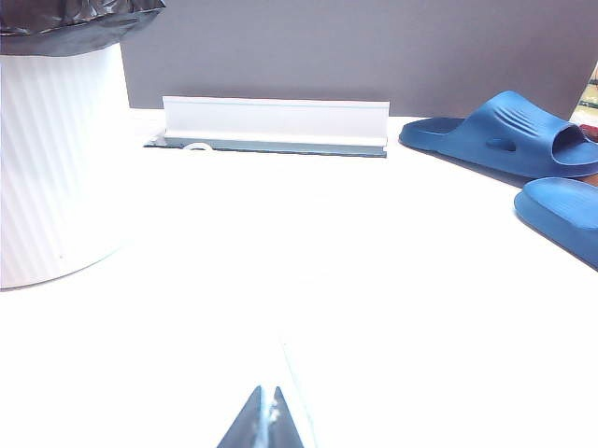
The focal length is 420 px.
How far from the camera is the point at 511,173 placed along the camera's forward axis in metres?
0.511

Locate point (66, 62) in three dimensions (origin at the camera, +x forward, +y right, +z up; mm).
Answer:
(296, -165, 112)

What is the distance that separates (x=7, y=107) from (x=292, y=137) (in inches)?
17.86

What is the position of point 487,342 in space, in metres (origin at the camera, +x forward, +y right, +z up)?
(0.295, 0.126, -0.083)

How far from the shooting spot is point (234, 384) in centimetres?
27.1

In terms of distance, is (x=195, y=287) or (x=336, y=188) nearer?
(x=195, y=287)

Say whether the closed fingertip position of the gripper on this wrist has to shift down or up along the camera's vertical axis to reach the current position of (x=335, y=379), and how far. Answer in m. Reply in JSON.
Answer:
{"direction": "down", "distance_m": 0.063}

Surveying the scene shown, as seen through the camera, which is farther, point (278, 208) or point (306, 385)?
point (278, 208)

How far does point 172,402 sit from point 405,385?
0.143m

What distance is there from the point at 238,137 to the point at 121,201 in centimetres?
33.2

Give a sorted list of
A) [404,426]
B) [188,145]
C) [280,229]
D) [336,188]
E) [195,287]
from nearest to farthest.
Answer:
[404,426] < [195,287] < [280,229] < [336,188] < [188,145]

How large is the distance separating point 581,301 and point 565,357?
7.0 cm

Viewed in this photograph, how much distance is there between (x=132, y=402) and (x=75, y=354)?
66 millimetres

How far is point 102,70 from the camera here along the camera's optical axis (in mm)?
324

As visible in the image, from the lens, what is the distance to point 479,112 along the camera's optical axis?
20.45 inches

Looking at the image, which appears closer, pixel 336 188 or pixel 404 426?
pixel 404 426

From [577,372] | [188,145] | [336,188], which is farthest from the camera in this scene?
[188,145]

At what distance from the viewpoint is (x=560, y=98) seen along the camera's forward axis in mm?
644

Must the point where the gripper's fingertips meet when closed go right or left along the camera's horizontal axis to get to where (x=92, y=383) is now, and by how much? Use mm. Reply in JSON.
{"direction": "left", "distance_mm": 127}

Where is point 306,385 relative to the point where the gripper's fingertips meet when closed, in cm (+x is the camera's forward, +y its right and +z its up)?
(17.2, 1.1, -6.5)

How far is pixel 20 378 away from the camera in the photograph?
0.277 m

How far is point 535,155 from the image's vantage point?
474mm

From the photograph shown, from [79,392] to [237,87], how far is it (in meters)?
0.563

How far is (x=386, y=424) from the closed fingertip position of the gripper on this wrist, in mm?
175

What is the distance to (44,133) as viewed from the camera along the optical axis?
307mm

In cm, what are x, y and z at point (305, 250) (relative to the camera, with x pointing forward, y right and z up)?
(40.2, 0.1, -2.7)

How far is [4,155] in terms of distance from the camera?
28.6cm
